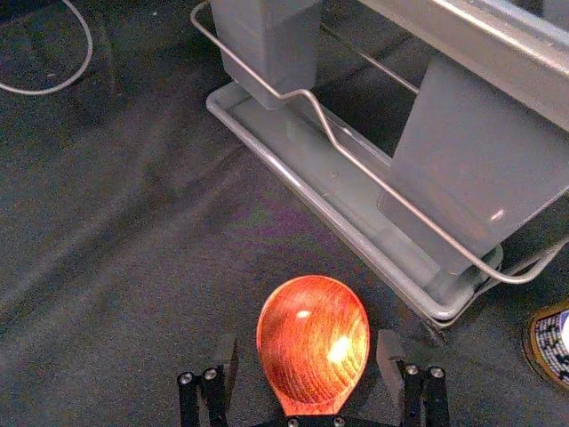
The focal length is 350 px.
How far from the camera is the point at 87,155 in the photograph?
0.275 metres

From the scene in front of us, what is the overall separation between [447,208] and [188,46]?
0.288m

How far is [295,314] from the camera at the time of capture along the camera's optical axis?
200 mm

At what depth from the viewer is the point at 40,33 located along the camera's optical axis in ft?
1.124

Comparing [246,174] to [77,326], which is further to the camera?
[246,174]

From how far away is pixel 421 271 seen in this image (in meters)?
0.207

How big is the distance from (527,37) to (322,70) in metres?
0.242

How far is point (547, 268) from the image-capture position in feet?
0.739

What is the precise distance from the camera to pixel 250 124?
273mm

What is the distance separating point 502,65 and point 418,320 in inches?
6.16

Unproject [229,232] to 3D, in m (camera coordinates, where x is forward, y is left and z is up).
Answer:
(0.240, 0.037, -0.013)

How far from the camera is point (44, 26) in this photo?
34.7cm

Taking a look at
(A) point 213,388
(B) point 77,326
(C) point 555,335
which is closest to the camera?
(A) point 213,388

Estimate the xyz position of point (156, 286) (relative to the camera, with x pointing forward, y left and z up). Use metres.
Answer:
(0.227, 0.083, -0.047)

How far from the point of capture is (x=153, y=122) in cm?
29.0

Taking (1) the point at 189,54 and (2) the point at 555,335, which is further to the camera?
(1) the point at 189,54

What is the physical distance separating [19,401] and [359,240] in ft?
0.721

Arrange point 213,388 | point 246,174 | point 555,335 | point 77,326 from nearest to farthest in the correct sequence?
point 213,388, point 555,335, point 77,326, point 246,174

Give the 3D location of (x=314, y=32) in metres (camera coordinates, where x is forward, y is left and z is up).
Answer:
(0.206, -0.018, 0.108)

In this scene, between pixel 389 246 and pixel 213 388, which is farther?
pixel 389 246

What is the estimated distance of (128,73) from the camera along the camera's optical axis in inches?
12.51

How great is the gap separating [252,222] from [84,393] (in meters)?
0.142

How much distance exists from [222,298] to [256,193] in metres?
0.078
